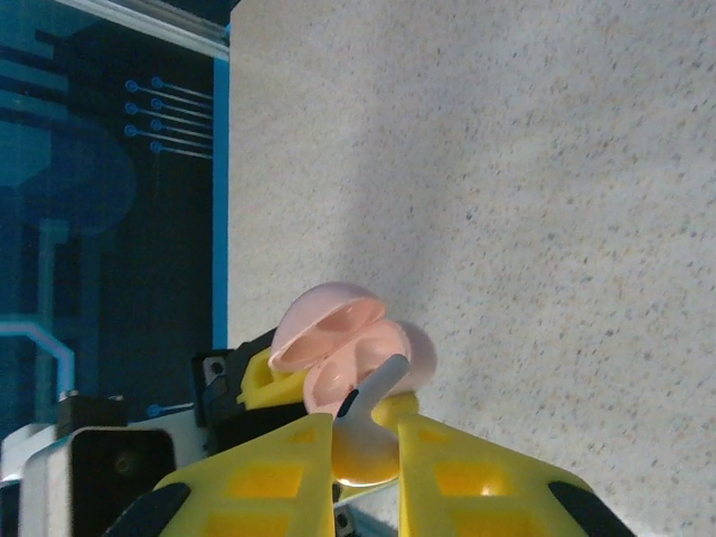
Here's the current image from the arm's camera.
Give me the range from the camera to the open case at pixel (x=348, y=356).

Approximately 145 millimeters

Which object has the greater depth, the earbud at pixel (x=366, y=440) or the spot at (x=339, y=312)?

The spot at (x=339, y=312)

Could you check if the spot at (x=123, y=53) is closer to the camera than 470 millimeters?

No

